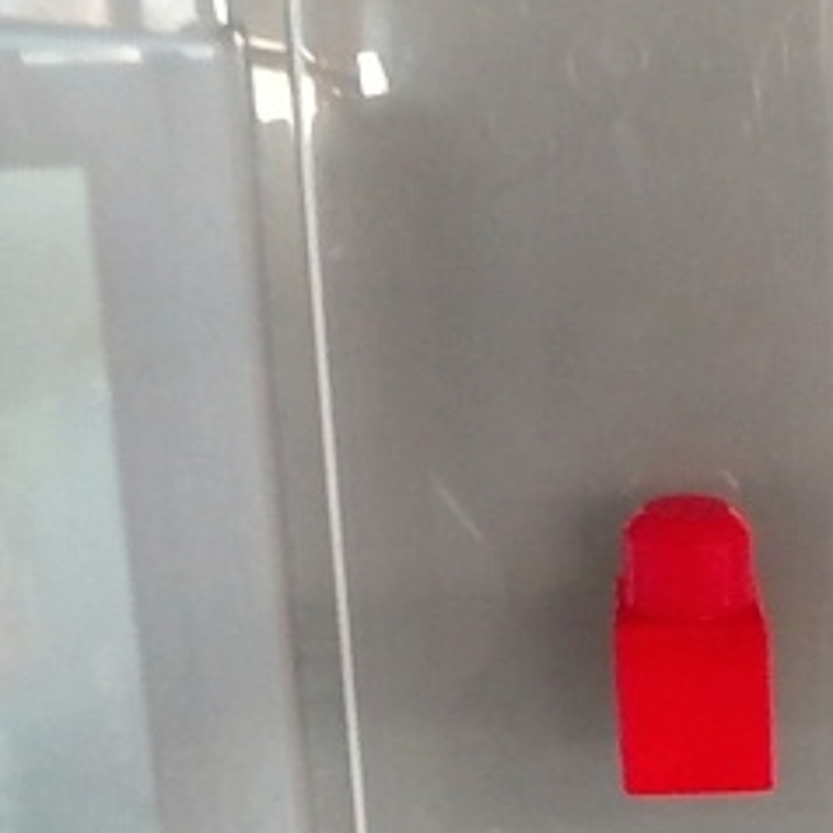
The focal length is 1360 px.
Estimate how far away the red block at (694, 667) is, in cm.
27.1
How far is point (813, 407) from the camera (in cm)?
29.2
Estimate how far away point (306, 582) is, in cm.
30.7
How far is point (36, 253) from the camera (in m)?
0.228
